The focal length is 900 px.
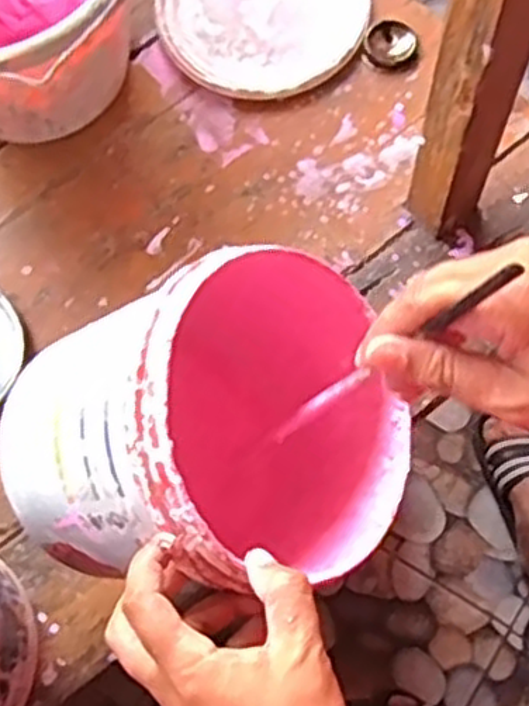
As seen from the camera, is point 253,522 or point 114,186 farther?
point 114,186

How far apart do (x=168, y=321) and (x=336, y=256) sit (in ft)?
1.009

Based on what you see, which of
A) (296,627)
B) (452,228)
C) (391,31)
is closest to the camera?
(296,627)

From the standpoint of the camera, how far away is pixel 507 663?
1310mm

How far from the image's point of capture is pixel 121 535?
0.483 m

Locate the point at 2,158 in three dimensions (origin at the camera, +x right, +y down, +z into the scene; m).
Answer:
(-0.222, -0.164, 0.775)

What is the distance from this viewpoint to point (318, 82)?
774 mm

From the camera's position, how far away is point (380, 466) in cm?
53.2

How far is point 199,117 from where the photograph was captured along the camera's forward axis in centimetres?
78.0

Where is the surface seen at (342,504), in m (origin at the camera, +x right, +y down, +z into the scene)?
(0.048, 0.093, 0.548)

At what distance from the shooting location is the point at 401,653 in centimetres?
132.1

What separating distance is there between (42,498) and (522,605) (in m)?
0.996

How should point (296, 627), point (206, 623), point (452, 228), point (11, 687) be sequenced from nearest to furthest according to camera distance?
point (296, 627), point (206, 623), point (11, 687), point (452, 228)

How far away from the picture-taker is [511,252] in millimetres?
364

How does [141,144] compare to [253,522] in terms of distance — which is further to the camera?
[141,144]

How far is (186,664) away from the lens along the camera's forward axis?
0.394 m

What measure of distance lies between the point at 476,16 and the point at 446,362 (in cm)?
22.8

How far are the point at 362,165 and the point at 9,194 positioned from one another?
0.295 metres

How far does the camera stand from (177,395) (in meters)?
0.634

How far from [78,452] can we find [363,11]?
19.59 inches

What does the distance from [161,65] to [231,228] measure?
17.0 centimetres

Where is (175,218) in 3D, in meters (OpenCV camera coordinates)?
(-0.073, -0.109, 0.745)

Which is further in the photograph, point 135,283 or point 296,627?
point 135,283
